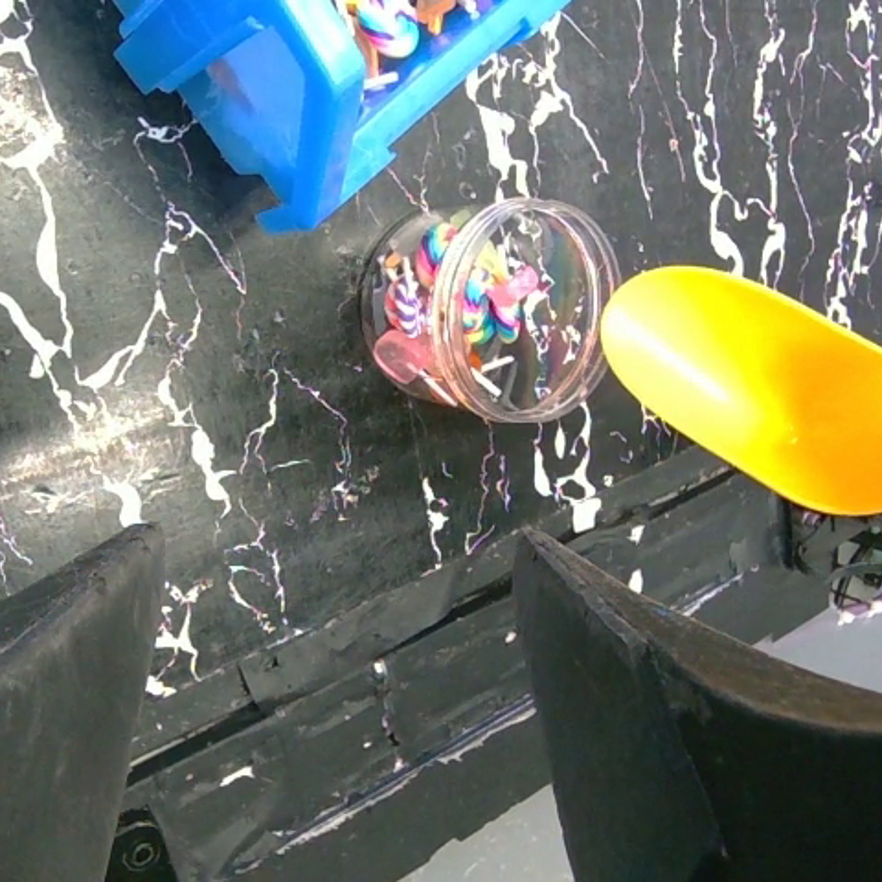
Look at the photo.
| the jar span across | 92 millimetres |
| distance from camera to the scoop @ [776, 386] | 288 millimetres |
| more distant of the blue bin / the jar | the jar |
